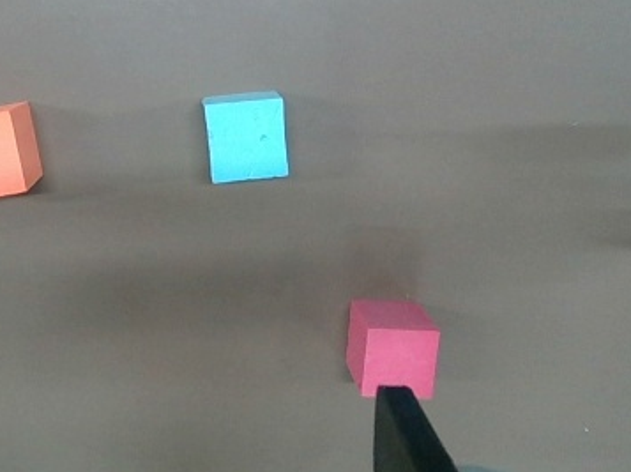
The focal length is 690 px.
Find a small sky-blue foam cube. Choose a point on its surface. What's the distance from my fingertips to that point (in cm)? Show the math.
Where the fingertips would meet: at (176, 401), depth ≈ 16.4 cm
Small sky-blue foam cube: at (243, 121), depth ≈ 50.3 cm
Ahead = object depth - fingertip depth = 50.3 - 16.4 = 33.9 cm
Right of the fingertips ≈ 2.8 cm
Down from the fingertips ≈ -7.8 cm
Total distance = sqrt(ahead^2 + right^2 + down^2) = sqrt(33.9^2 + 2.8^2 + (-7.8)^2) = 34.9 cm
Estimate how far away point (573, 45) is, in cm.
56.6
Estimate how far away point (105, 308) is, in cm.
58.7
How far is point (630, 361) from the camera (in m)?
0.616
